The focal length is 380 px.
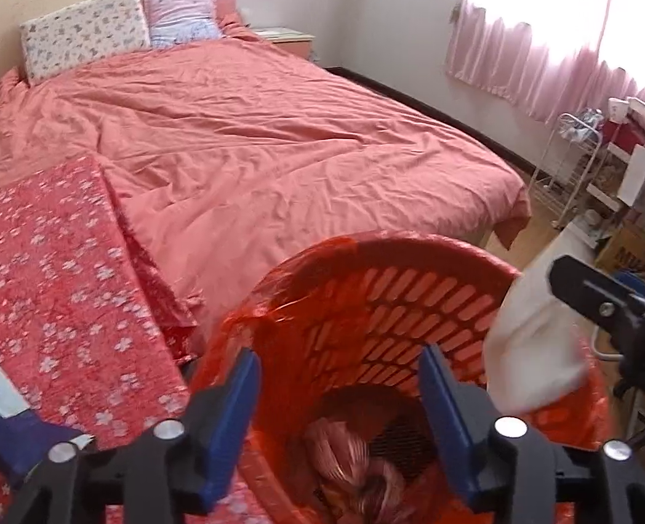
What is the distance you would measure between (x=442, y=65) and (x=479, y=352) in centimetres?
235.0

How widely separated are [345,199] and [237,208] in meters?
0.206

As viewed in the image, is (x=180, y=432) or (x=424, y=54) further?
(x=424, y=54)

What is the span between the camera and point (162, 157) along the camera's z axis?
78.9cm

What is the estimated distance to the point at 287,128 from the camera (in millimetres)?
968

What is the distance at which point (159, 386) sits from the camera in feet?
0.589

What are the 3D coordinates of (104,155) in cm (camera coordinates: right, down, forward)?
(-53.5, -26.0, 79.3)

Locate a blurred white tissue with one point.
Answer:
(534, 350)

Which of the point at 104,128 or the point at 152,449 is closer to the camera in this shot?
the point at 152,449

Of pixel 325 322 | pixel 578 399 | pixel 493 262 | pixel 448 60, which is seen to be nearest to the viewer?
pixel 578 399

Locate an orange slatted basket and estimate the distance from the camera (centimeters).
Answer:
(404, 241), 29.8 centimeters

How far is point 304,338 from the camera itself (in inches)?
12.21

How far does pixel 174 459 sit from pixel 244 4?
254.1 centimetres

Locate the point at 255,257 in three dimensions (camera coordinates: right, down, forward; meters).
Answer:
(-0.106, -0.007, 0.589)

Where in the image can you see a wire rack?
(577, 159)

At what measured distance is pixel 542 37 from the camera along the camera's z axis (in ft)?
5.018

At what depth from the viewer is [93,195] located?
0.290 m

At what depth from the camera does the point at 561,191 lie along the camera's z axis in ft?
5.778

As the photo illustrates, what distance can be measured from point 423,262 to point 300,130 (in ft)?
2.483

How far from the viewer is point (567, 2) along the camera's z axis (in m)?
1.307

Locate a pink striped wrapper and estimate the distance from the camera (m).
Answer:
(360, 470), 0.338 m

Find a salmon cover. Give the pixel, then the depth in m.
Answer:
(244,141), 0.903 m

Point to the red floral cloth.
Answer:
(4, 295)
